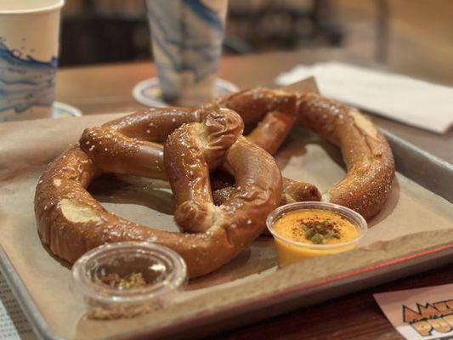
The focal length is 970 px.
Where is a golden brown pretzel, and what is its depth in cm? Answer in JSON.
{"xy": [186, 156], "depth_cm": 68.1}
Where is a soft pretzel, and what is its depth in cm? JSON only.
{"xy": [273, 134], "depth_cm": 80.6}
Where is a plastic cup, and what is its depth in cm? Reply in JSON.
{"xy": [125, 265], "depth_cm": 60.7}
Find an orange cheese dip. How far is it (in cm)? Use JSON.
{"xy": [312, 235], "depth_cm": 65.1}
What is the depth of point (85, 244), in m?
0.633
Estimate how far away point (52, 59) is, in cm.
84.7
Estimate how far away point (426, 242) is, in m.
0.623
